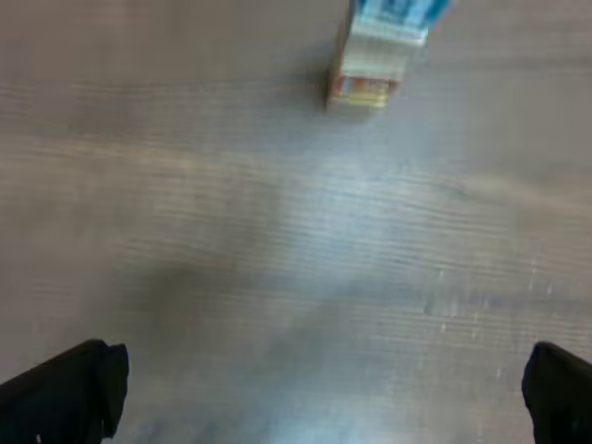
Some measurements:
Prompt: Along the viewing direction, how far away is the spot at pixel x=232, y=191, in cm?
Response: It's roughly 24.1 cm from the lens.

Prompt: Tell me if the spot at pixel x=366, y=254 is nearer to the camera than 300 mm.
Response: Yes.

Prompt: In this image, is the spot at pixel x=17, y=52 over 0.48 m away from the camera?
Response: No.

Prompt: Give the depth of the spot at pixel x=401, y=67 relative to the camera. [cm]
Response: It's roughly 18.2 cm from the lens.

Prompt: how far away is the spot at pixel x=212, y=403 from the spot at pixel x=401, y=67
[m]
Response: I get 0.210 m.

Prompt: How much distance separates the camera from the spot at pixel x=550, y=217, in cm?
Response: The spot at pixel x=550, y=217 sits about 24.8 cm away.

